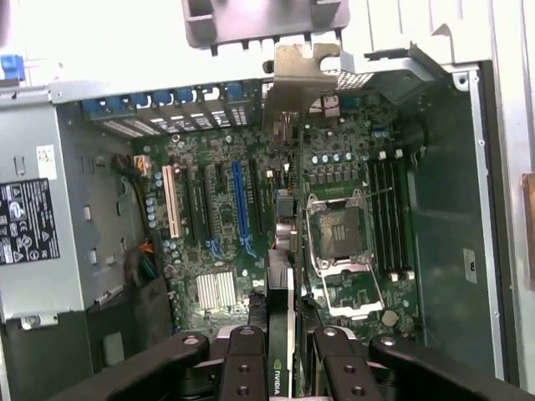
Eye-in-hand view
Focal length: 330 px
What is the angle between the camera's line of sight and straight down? roughly 6°
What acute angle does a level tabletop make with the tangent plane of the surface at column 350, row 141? roughly 6°
